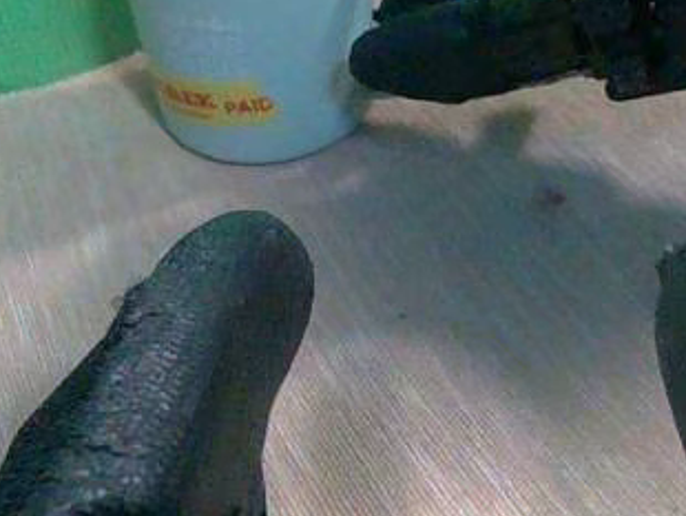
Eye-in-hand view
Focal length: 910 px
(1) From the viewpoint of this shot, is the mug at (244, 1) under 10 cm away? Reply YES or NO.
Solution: NO
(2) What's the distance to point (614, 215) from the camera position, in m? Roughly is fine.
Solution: ~0.28 m
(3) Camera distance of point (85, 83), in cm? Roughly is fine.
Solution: ~35 cm
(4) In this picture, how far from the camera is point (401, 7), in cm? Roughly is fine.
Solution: ~28 cm
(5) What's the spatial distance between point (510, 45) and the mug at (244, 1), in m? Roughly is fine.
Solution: ~0.08 m
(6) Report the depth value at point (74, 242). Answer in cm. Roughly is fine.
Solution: ~29 cm
